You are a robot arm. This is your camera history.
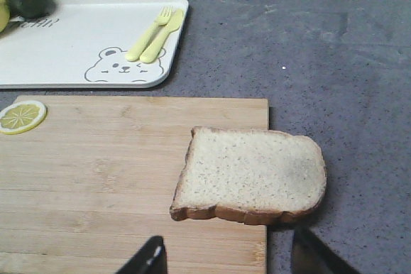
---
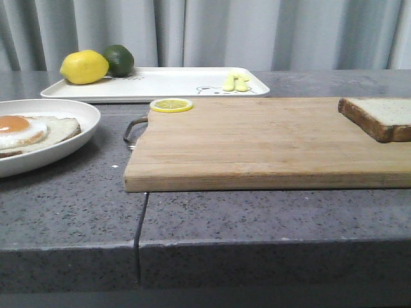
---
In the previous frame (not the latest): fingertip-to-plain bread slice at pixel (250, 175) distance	21.9 centimeters
